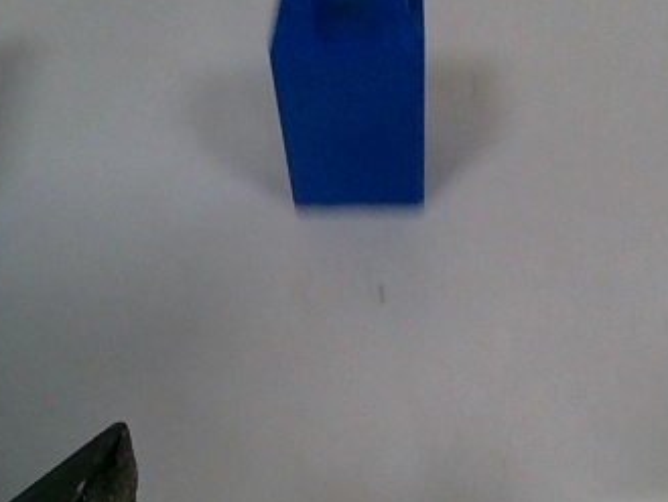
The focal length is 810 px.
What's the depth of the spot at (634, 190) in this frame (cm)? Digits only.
28.5
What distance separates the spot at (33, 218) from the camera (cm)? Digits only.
29.9
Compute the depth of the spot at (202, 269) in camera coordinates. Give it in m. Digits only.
0.276
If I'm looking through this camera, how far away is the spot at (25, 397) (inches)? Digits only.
9.8
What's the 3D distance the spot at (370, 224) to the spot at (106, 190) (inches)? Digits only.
3.9
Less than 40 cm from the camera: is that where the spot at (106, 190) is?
Yes.
